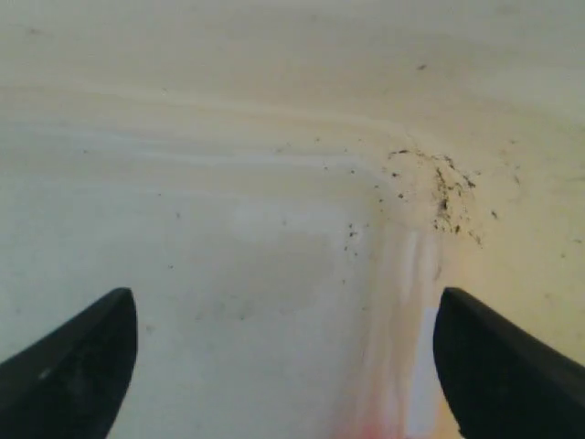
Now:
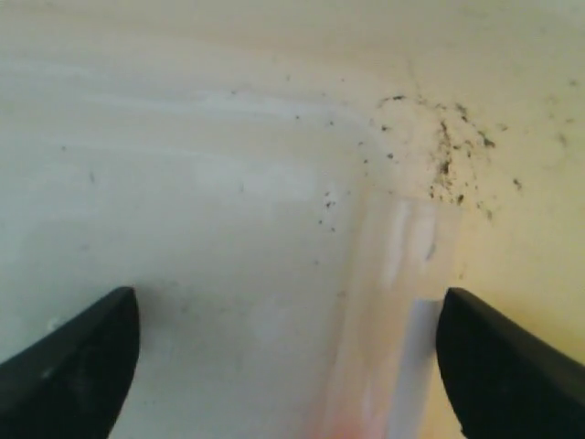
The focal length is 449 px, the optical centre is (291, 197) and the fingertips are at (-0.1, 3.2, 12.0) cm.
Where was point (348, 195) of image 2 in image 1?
[368, 227]
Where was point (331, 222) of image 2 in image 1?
[354, 249]
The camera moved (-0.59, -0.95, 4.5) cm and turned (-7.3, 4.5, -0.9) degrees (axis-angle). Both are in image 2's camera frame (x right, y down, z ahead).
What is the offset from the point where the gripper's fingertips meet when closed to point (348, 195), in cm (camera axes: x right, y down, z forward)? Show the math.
Match in image 1: (368, 227)
Lens distortion: small
Without the rotation = (368, 227) rotated by (7.3, -4.5, 0.9) degrees = (332, 171)
Disparity in y = 171 - 195 = -24 px
Pixels from centre = 171 - 197 = -26 px
Depth = (focal length × move down - pixels from centre × move ahead) / disparity = (449 × (-0.95) - (-26) × 4.5) / (-24) = (-426.55 - (-117)) / (-24) = -309.55 / (-24) = 12.9 cm
Right of the camera = (x - centre x) × depth / focal length = (348 - 291) × 12.9 / 449 = 1.6 cm
Down from the camera = (y - centre y) × depth / focal length = (195 - 197) × 12.9 / 449 = -0.1 cm
From the fingertips = (right, down, depth) - fingertips = (1.6, -0.1, 12.9) - (-0.1, 3.2, 12.0) = (1.7, -3.3, 0.9) cm
Is that point where the fingertips would close? no
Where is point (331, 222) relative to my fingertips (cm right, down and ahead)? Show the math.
Match in image 1: (354, 249)
Lens distortion: small
Without the rotation = (354, 249) rotated by (7.3, -4.5, 0.9) degrees = (318, 192)
Disparity in y = 192 - 222 = -30 px
Pixels from centre = 192 - 197 = -5 px
Depth = (focal length × move down - pixels from centre × move ahead) / disparity = (449 × (-0.95) - (-5) × 4.5) / (-30) = (-426.55 - (-22.5)) / (-30) = -404.05 / (-30) = 13.5 cm
Right of the camera = (x - centre x) × depth / focal length = (331 - 291) × 13.5 / 449 = 1.2 cm
Down from the camera = (y - centre y) × depth / focal length = (222 - 197) × 13.5 / 449 = 0.8 cm
From the fingertips = (right, down, depth) - fingertips = (1.2, 0.8, 13.5) - (-0.1, 3.2, 12.0) = (1.3, -2.4, 1.5) cm
Is that point where the fingertips would close? no
